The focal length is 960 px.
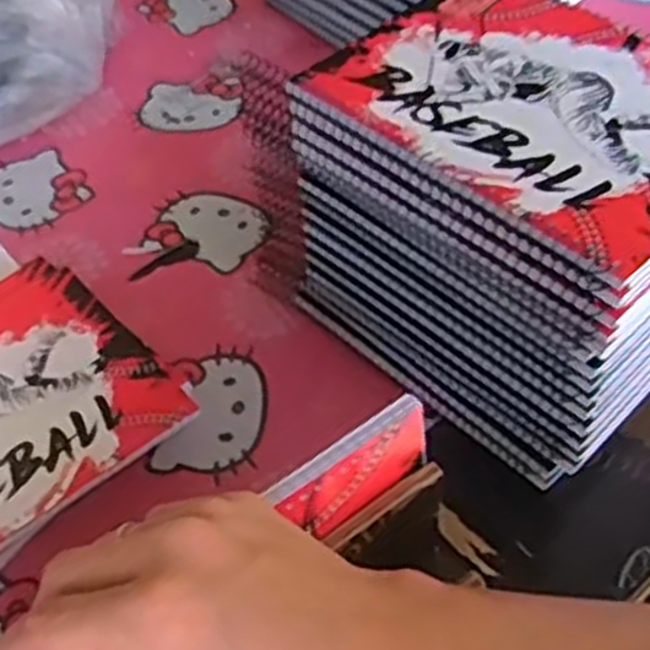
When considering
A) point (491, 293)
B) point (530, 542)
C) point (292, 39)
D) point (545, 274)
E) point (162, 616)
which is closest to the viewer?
point (162, 616)

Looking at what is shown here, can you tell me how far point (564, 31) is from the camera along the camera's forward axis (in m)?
0.51

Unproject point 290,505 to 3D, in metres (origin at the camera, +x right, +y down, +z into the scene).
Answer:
(-0.013, 0.070, 0.376)

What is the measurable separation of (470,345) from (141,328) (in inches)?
8.92

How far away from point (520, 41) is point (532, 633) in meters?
0.30

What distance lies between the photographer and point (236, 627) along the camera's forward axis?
294 millimetres

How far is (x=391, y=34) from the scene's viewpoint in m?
0.51

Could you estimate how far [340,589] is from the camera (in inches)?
12.52

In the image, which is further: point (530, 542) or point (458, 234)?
point (530, 542)

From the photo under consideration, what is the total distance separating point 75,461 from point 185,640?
0.25m

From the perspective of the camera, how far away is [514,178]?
0.43 m

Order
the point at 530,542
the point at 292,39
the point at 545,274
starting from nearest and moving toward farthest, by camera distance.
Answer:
1. the point at 545,274
2. the point at 530,542
3. the point at 292,39

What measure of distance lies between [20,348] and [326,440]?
18.9 cm

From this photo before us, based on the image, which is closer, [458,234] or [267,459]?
[458,234]

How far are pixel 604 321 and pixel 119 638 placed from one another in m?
0.24

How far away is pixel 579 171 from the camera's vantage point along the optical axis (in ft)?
1.43

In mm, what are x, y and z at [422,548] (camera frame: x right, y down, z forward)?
(48, 111, 480)

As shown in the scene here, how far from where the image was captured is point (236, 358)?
609 mm

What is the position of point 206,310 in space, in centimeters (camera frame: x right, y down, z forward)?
(-7.8, -1.0, 63.9)

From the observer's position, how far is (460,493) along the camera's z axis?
0.54 metres

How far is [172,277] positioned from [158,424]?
0.519 feet

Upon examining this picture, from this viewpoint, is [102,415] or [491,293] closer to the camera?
[491,293]

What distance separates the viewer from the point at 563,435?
0.50 metres
